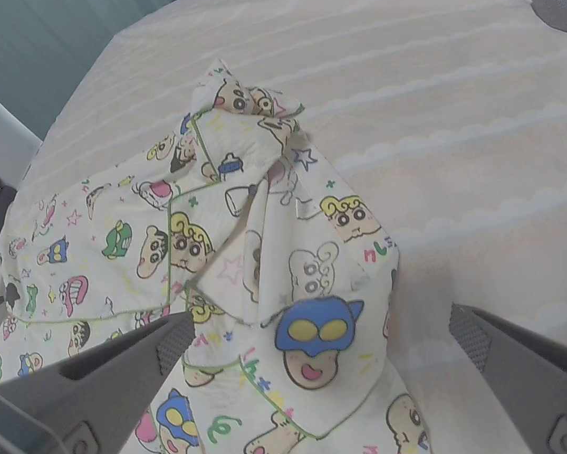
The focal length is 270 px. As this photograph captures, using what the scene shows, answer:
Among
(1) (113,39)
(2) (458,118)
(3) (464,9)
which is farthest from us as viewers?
(1) (113,39)

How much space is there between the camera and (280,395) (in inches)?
5.88

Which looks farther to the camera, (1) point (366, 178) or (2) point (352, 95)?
(2) point (352, 95)

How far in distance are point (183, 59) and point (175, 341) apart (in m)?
0.543

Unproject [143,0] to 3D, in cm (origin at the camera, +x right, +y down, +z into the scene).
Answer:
(-76.0, -109.8, 102.2)

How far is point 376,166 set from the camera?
21.2 cm

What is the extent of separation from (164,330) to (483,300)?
0.173m

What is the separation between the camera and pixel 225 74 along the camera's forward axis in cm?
22.7

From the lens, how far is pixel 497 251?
5.95 inches

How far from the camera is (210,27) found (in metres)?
0.501

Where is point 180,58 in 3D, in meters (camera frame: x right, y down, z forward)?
(-0.218, -0.327, 0.471)

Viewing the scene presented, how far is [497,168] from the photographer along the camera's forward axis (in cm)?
17.0

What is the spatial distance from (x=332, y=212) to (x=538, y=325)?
0.538 feet

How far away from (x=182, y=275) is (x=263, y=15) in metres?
0.492

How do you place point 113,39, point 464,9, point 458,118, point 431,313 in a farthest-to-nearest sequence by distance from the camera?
point 113,39 > point 464,9 > point 458,118 > point 431,313

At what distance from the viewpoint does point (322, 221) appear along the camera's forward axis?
0.690 ft

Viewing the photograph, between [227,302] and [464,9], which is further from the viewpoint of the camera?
[464,9]

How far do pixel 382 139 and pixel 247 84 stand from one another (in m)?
0.211

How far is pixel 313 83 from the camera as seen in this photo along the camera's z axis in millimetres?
288

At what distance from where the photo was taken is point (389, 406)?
13.7cm

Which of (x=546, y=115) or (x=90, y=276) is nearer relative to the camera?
(x=546, y=115)

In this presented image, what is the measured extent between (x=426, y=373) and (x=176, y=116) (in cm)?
40.7

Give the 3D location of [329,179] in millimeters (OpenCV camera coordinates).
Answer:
(39, -39, 224)
